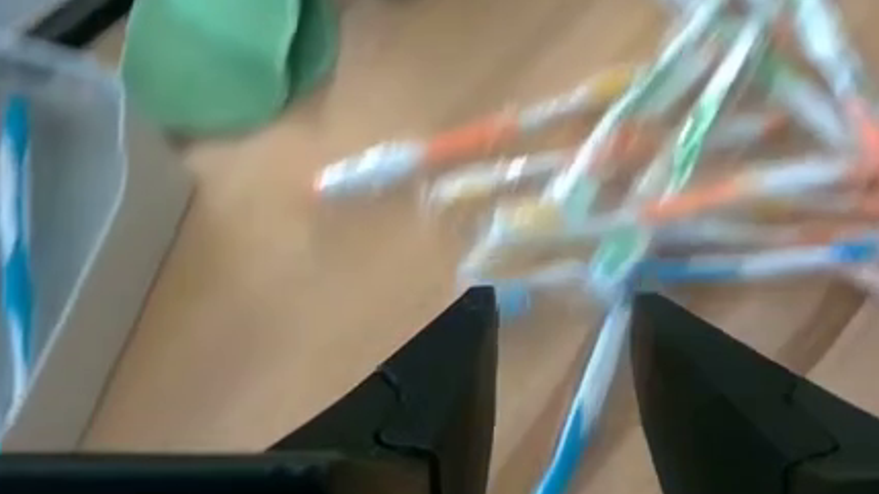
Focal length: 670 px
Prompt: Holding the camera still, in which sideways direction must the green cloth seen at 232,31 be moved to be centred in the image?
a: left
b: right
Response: b

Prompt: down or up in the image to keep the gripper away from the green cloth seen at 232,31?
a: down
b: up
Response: a

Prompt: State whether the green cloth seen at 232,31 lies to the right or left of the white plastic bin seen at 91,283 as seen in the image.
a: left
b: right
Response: b

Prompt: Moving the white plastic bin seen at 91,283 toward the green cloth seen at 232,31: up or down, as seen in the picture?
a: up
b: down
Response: a

